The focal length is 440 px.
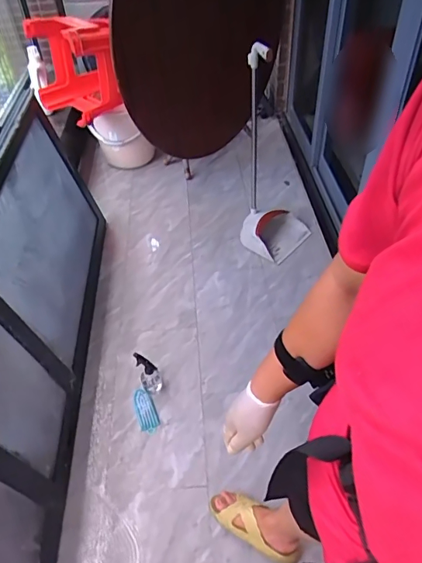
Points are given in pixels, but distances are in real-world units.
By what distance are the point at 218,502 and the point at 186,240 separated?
3.582 ft

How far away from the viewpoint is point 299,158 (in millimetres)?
2303

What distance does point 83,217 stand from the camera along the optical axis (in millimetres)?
1756

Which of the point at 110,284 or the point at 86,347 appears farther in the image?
the point at 110,284

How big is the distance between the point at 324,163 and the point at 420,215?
6.442 feet

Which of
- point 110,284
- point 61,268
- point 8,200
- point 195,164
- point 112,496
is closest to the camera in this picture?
point 112,496

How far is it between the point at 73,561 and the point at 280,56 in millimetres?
2396

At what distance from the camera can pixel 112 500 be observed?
3.846 ft

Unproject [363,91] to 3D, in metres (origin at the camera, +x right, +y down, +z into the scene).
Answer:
(0.698, -0.868, 2.063)

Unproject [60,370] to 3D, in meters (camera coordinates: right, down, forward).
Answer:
(-0.475, 0.280, 1.361)

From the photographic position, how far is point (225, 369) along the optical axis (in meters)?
1.432

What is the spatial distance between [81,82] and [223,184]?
85.8 centimetres

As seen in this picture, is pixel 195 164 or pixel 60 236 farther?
pixel 195 164

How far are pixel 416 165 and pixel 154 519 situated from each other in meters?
1.150

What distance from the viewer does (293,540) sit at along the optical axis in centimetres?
102.9

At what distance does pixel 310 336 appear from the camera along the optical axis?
0.509m

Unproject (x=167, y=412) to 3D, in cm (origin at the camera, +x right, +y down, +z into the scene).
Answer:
(-13.6, 41.2, 136.7)

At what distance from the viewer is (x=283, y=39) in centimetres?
232.8

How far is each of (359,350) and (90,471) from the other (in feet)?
3.747

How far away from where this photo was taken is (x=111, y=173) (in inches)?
89.84

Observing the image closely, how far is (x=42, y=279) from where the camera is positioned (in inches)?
55.14

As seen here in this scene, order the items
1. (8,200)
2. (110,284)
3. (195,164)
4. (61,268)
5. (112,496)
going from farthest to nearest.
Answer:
(195,164)
(110,284)
(61,268)
(8,200)
(112,496)

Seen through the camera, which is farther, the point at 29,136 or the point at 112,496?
the point at 29,136
